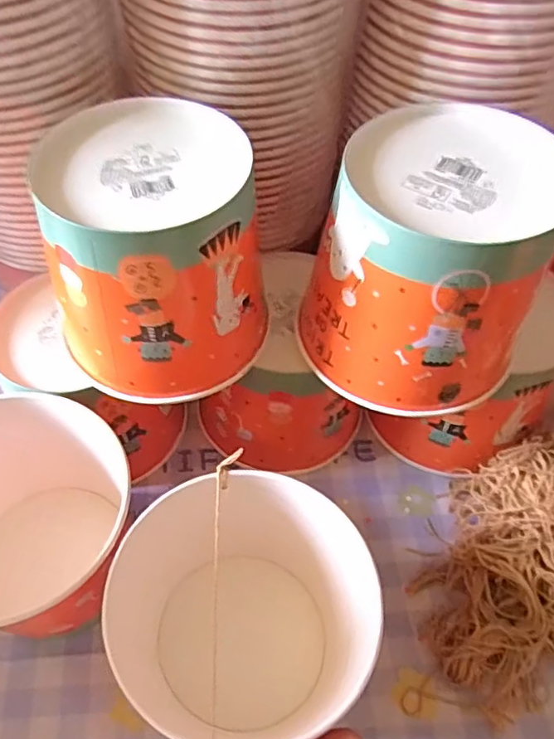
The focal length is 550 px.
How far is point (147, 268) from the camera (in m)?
0.312
